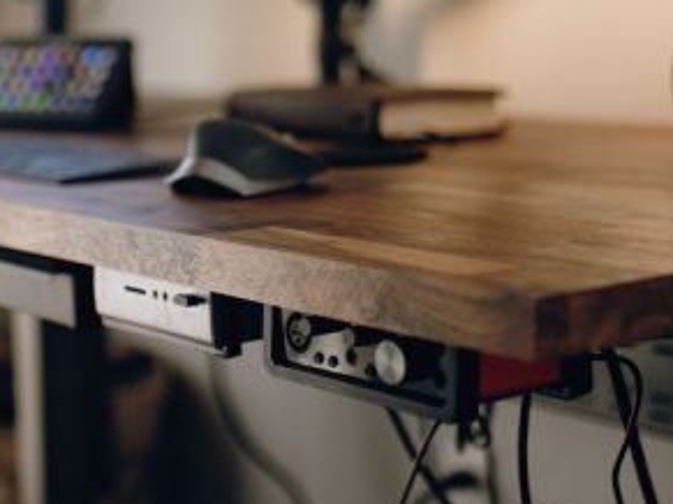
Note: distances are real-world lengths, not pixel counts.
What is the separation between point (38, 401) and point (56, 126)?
50cm

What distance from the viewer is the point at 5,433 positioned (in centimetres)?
211

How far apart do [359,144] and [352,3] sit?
482 millimetres

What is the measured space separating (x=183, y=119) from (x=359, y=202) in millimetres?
657

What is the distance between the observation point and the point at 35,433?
1935 mm

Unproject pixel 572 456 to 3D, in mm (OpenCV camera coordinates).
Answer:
(253, 220, 1659)

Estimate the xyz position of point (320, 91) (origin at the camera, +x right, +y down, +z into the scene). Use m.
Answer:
(-0.02, -0.15, 1.44)

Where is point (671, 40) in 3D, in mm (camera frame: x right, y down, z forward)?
(345, -220, 1572)

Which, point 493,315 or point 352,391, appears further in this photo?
point 352,391

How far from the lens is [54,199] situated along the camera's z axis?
1026 millimetres

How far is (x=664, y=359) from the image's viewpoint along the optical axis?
147cm

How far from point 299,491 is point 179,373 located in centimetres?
32

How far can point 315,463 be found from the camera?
2.06 m

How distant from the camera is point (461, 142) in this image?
142 centimetres

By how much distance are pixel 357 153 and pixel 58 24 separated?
754 millimetres

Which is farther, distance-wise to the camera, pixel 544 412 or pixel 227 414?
pixel 227 414

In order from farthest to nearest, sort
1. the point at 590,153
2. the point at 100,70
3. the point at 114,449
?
the point at 114,449 → the point at 100,70 → the point at 590,153

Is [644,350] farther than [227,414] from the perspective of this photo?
No

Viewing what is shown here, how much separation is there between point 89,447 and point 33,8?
2.59 feet

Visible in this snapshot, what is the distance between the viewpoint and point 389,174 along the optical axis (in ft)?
3.83

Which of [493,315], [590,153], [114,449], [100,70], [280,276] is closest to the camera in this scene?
[493,315]

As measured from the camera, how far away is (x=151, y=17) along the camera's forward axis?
7.60 feet

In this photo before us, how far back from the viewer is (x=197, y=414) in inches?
90.0
